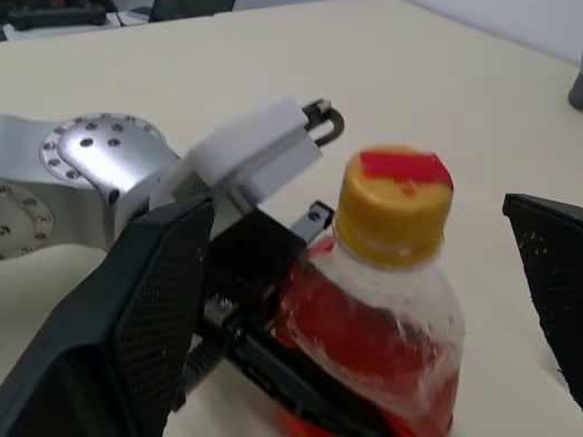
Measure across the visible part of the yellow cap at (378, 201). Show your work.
True span ≈ 2.8 cm
Edge pixels: (341, 193), (446, 218)
Span in pixels = √((446 - 341)² + (218 - 193)²) = 108 px
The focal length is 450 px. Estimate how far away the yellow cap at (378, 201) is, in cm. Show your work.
Distance from the camera = focal length × true span / span in pixels = 450 × 2.8 / 108 = 11.7 cm
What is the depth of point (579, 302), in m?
0.076
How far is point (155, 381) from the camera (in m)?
0.068
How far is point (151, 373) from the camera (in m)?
0.067
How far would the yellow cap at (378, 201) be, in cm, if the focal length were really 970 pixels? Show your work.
Distance from the camera = focal length × true span / span in pixels = 970 × 2.8 / 108 = 25.1 cm
